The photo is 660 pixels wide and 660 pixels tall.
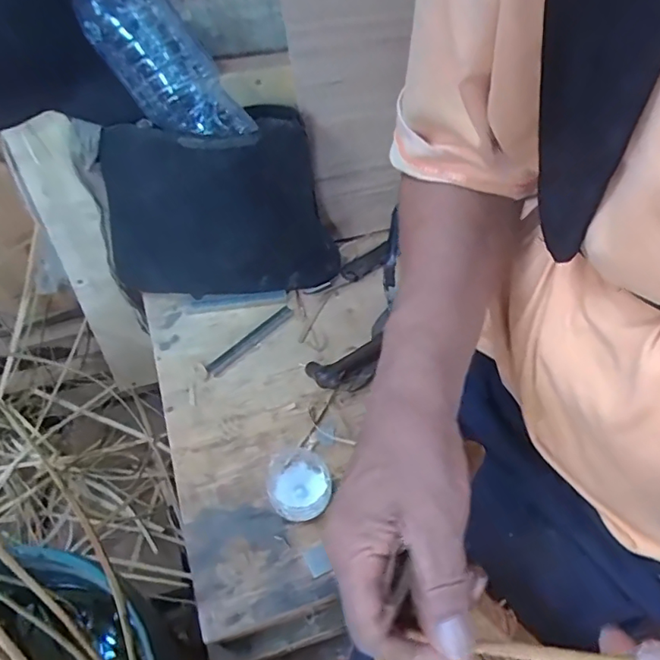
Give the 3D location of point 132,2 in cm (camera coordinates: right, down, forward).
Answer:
(-15.8, -26.1, 42.3)

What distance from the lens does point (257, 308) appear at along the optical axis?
0.599 meters

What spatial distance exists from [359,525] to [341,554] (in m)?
0.015

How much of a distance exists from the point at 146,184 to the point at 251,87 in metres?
0.155

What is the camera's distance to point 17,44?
456mm

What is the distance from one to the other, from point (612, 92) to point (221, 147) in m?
0.333

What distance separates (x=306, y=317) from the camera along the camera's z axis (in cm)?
59.4

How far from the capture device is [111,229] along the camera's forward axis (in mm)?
585

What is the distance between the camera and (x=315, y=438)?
0.505 meters

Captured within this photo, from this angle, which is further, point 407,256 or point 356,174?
point 356,174

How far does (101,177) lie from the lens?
1.807 feet

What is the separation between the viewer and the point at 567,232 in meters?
0.262

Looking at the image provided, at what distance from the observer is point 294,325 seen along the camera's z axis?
586 mm

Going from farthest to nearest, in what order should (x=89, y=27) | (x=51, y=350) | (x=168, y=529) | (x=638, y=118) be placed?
(x=51, y=350), (x=168, y=529), (x=89, y=27), (x=638, y=118)

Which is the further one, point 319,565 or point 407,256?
point 319,565

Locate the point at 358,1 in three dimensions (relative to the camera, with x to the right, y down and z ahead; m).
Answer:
(0.030, -0.344, 0.554)

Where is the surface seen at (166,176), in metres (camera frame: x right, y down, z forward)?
(-0.148, -0.139, 0.479)

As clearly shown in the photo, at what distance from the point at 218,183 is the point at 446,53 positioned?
270 millimetres

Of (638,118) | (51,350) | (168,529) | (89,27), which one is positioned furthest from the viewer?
(51,350)

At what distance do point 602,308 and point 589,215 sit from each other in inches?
2.54

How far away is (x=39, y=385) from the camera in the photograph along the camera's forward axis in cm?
91.2

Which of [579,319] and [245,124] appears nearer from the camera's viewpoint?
[579,319]

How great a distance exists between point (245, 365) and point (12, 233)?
0.489 metres
